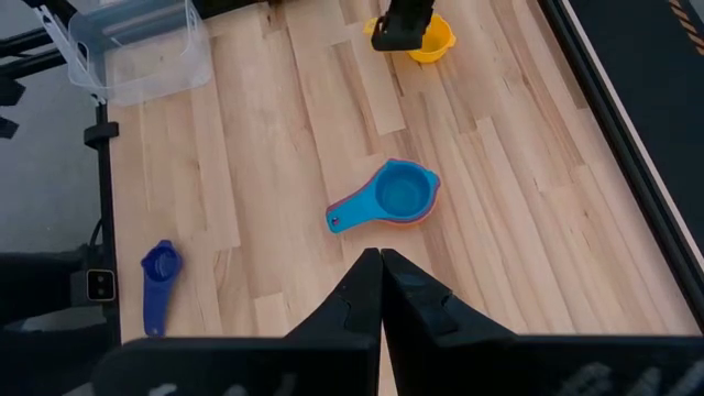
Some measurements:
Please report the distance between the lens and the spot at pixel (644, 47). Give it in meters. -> 0.508 m
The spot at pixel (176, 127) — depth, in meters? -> 0.575 m
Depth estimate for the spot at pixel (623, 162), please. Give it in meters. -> 0.470 m
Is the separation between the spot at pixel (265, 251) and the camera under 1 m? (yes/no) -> yes
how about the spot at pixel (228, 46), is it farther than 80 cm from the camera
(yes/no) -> no
